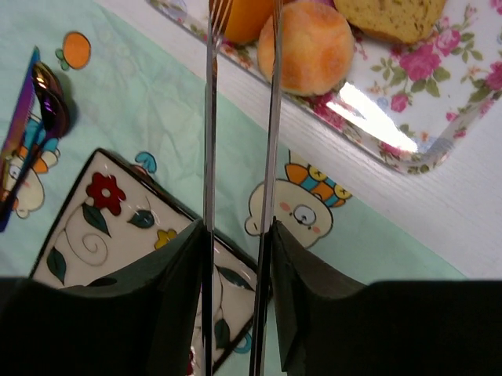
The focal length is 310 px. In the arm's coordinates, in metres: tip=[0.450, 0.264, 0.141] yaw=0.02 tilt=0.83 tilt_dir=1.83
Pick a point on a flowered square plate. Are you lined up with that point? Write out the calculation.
Flowered square plate: pixel (409, 102)
Where the gripper would land if lowered vertically: (279, 199)
Offset right in the picture ≈ 0.099 m
Offset up in the picture ≈ 0.078 m
Picture right, in the arm's axes = (cos(yaw), sin(yaw)) = (cos(0.02), sin(0.02)) = (1.000, 0.020)
Picture up, in the arm's axes = (-sin(yaw), cos(yaw)) = (-0.020, 1.000)
Move = offset right · picture right + offset up · picture up = 0.099 · (1.000, 0.020) + 0.078 · (-0.020, 1.000) = (0.097, 0.080) m
Goal = tip + move = (0.450, 0.264) + (0.097, 0.080) = (0.547, 0.344) m
Length of the move = √(0.097² + 0.080²) = 0.126 m
Lined up (within 0.02 m)? 0.126 ≥ 0.02, so no
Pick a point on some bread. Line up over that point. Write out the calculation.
Bread: pixel (318, 39)
Where the gripper would land if lowered vertically: (279, 199)
Offset right in the picture ≈ 0.033 m
Offset up in the picture ≈ 0.113 m
Picture right, in the arm's axes = (cos(yaw), sin(yaw)) = (cos(0.02), sin(0.02)) = (1.000, 0.020)
Picture up, in the arm's axes = (-sin(yaw), cos(yaw)) = (-0.020, 1.000)
Move = offset right · picture right + offset up · picture up = 0.033 · (1.000, 0.020) + 0.113 · (-0.020, 1.000) = (0.031, 0.114) m
Goal = tip + move = (0.450, 0.264) + (0.031, 0.114) = (0.481, 0.378) m
Length of the move = √(0.031² + 0.114²) = 0.118 m
Lined up before moving (within 0.02 m)? 0.118 ≥ 0.02, so no
